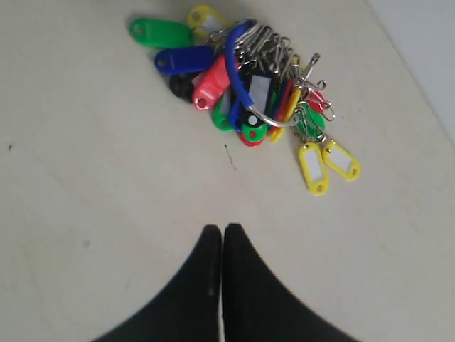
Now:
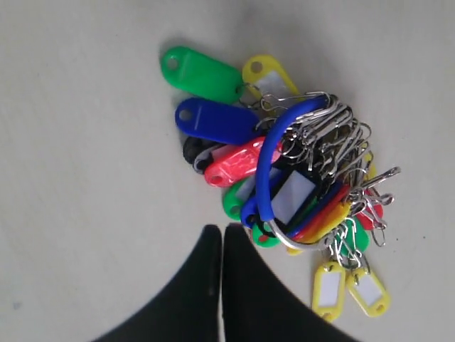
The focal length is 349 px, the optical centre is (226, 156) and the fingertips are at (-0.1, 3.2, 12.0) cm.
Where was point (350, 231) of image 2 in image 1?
[307, 112]
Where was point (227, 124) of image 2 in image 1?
[193, 58]
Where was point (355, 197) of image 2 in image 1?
[300, 83]
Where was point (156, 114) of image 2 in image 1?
[141, 69]
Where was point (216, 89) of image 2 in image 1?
[175, 40]
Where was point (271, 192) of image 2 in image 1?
[245, 88]
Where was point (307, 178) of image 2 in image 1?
[263, 76]
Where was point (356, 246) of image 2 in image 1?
[316, 123]
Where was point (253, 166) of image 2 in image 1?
[224, 82]
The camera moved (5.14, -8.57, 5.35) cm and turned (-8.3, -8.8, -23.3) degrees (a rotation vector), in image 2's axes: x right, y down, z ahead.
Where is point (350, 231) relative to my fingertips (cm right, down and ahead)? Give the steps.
In image 1: (307, 112)
Lens distortion: small
Corrected for the turn = (307, 112) rotated by (8.3, 8.8, 23.3) degrees = (390, 107)
Disparity in y = 107 - 231 = -124 px
Pixels from centre = 107 - 156 = -49 px
Depth = (focal length * move down - pixels from centre * move ahead) / disparity = (349 * (-8.57) - (-49) * 5.35) / (-124) = (-2990.93 - (-262.15)) / (-124) = -2728.78 / (-124) = 22.0 cm
Right of the camera = (x - centre x) * depth / focal length = (350 - 226) * 22.0 / 349 = 7.8 cm
Down from the camera = (y - centre y) * depth / focal length = (231 - 156) * 22.0 / 349 = 4.7 cm
Offset = (right, down, depth) - fingertips = (7.8, 4.7, 22.0) - (-0.1, 3.2, 12.0) = (7.9, 1.5, 10.0) cm
Would the fingertips close on that exact spot? no
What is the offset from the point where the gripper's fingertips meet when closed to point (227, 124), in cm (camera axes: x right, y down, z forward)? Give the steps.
In image 1: (193, 58)
Lens distortion: small
Corrected for the turn = (193, 58) rotated by (8.3, 8.8, 23.3) degrees = (300, 7)
Disparity in y = 7 - 124 = -117 px
Pixels from centre = 7 - 156 = -149 px
Depth = (focal length * move down - pixels from centre * move ahead) / disparity = (349 * (-8.57) - (-149) * 5.35) / (-117) = (-2990.93 - (-797.15)) / (-117) = -2193.78 / (-117) = 18.8 cm
Right of the camera = (x - centre x) * depth / focal length = (227 - 226) * 18.8 / 349 = 0.1 cm
Down from the camera = (y - centre y) * depth / focal length = (124 - 156) * 18.8 / 349 = -1.7 cm
Offset = (right, down, depth) - fingertips = (0.1, -1.7, 18.8) - (-0.1, 3.2, 12.0) = (0.2, -4.9, 6.8) cm
Would the fingertips close on that exact spot? no
